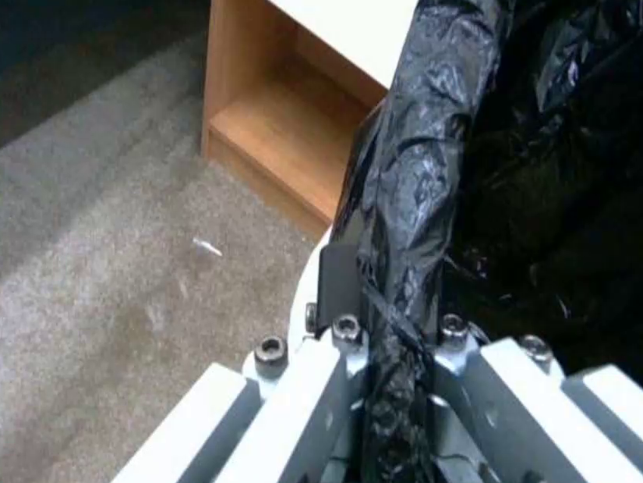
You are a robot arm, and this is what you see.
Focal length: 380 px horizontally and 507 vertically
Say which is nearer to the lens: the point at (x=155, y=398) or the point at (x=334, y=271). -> the point at (x=334, y=271)
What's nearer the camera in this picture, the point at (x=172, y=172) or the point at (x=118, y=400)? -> the point at (x=118, y=400)
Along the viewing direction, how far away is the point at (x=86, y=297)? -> about 54 cm
